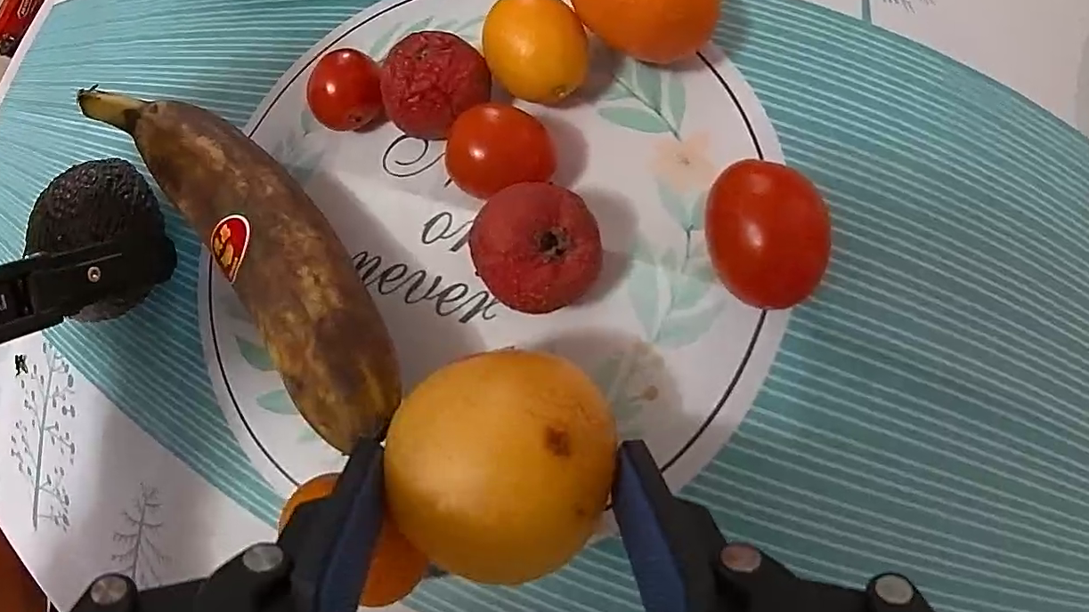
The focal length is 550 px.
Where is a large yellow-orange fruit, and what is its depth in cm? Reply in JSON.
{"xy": [499, 454], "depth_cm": 10.0}
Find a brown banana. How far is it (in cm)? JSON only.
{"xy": [292, 274], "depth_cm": 13.3}
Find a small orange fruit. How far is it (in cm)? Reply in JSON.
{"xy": [534, 37], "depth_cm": 13.6}
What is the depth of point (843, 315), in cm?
12.7
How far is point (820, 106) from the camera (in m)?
0.138
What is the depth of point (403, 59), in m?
0.146
